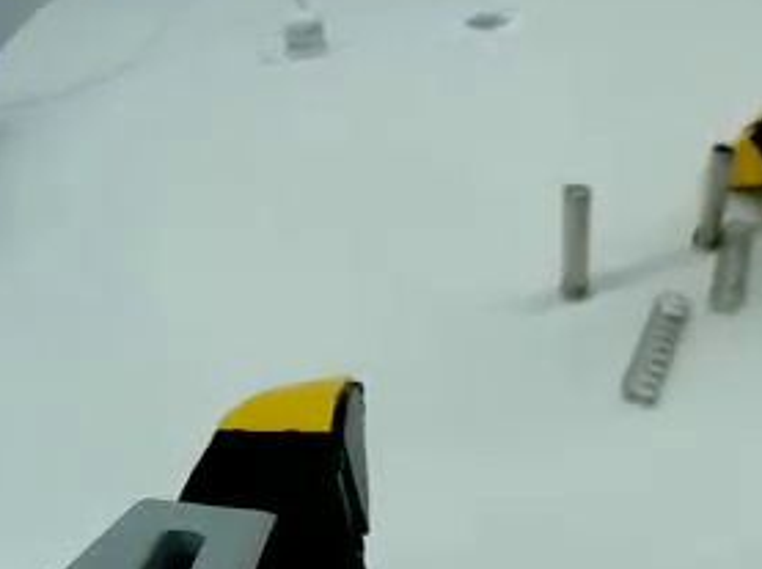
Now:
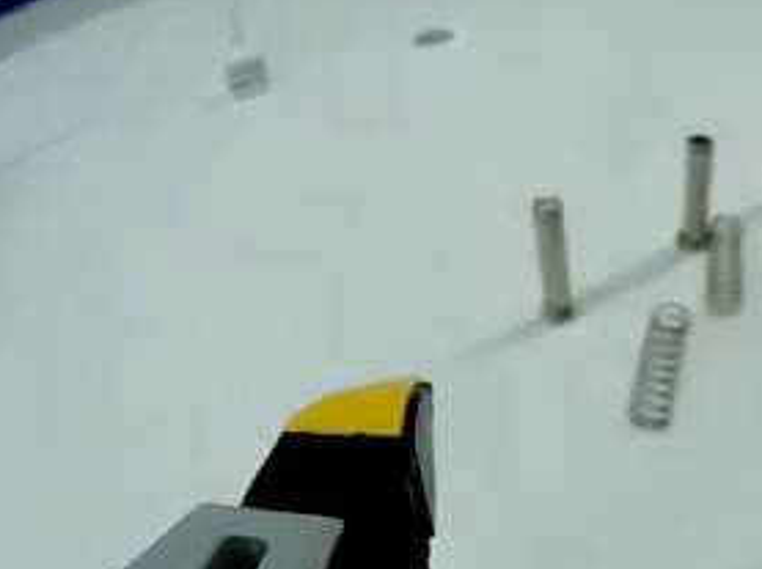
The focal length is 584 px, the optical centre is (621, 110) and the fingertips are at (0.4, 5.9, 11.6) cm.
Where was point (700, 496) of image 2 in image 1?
[679, 471]
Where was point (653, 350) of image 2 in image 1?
[652, 334]
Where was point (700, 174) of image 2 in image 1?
[720, 180]
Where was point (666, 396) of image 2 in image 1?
[658, 377]
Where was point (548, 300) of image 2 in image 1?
[567, 278]
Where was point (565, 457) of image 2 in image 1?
[562, 421]
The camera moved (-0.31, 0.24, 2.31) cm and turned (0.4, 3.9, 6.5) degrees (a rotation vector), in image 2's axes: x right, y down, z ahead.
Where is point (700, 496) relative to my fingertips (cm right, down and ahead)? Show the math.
In image 1: (679, 471)
Lens distortion: too large to triangulate
Depth ≈ 16.2 cm
Right of the camera ≈ 2.6 cm
Down from the camera ≈ 12.8 cm
Offset = (right, down, depth) − fingertips = (2.6, 12.8, 16.2) − (0.4, 5.9, 11.6) = (2.2, 6.9, 4.6) cm
If I closed now, would that point be between the fingertips? no
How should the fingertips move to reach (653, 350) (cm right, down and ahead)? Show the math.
In image 1: (652, 334)
Lens distortion: too large to triangulate
Depth ≈ 21.4 cm
Right of the camera ≈ 1.2 cm
Down from the camera ≈ 9.4 cm
Offset = (right, down, depth) − fingertips = (1.2, 9.4, 21.4) − (0.4, 5.9, 11.6) = (0.8, 3.5, 9.8) cm
If I closed now, would that point be between the fingertips? no
